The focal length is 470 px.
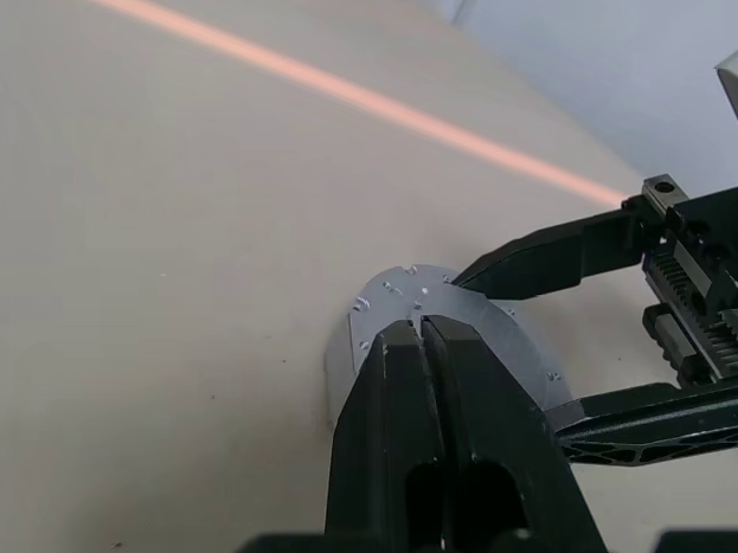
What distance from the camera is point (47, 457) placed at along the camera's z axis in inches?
4.68

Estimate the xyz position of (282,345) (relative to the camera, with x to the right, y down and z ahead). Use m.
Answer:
(-0.032, 0.025, 0.171)

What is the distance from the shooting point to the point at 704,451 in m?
0.121

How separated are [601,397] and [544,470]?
2.94 inches

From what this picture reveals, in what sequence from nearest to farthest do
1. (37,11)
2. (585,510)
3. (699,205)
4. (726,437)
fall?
1. (585,510)
2. (726,437)
3. (699,205)
4. (37,11)

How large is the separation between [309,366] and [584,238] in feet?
0.364

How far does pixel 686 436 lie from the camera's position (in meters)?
0.113

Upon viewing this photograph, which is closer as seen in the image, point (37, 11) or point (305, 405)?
point (305, 405)

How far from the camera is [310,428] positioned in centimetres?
15.4

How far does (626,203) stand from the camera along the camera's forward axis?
172 mm

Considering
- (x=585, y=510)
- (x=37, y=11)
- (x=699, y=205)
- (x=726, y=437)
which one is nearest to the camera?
(x=585, y=510)

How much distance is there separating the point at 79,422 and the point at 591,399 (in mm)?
140

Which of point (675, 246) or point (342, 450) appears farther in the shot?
point (675, 246)

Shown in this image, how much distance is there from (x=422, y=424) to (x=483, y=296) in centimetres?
12.4

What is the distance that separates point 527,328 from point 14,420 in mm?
167

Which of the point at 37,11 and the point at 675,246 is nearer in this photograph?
the point at 675,246

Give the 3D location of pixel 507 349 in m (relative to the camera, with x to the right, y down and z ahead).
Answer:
(0.048, 0.026, 0.164)

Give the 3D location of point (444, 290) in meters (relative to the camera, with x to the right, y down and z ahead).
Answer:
(0.028, 0.005, 0.174)

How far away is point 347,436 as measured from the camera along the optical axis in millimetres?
67

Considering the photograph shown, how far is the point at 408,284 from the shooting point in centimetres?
16.9

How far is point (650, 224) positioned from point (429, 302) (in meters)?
0.083

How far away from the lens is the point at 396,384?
72 mm

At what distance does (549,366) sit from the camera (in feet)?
0.547
